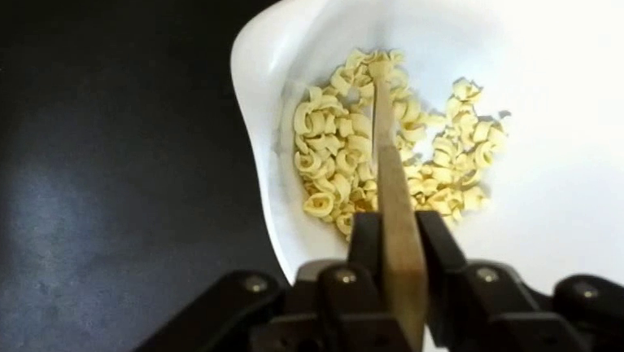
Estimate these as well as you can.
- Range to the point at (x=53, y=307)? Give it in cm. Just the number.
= 44.5
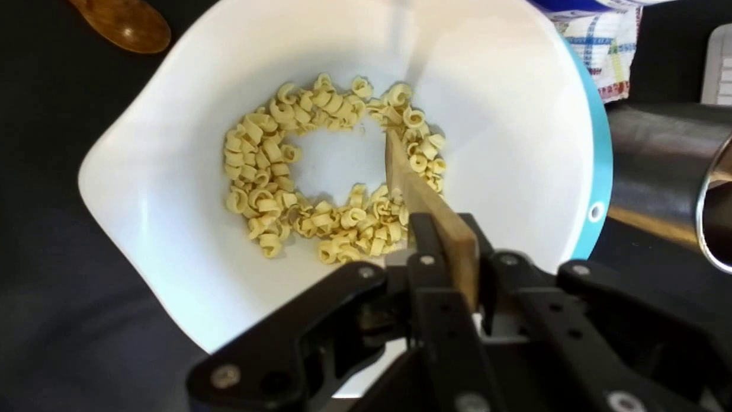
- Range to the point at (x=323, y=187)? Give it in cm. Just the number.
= 39.9
